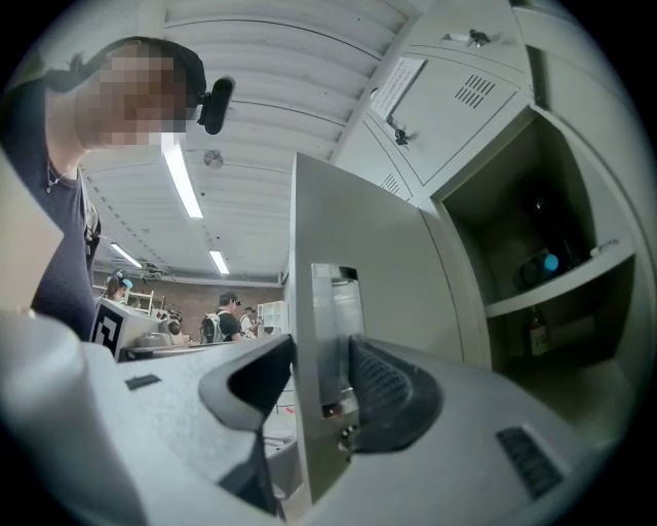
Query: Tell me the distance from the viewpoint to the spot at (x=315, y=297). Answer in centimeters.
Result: around 10.4 centimeters
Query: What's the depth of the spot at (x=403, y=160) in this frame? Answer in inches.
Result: around 11.5 inches
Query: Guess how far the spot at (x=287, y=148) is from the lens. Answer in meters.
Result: around 1.439 meters
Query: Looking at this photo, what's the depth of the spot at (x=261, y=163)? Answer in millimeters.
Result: around 1561 millimeters
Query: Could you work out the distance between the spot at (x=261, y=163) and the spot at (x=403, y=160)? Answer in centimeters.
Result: around 178.8 centimeters
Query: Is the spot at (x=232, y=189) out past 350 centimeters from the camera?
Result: nope
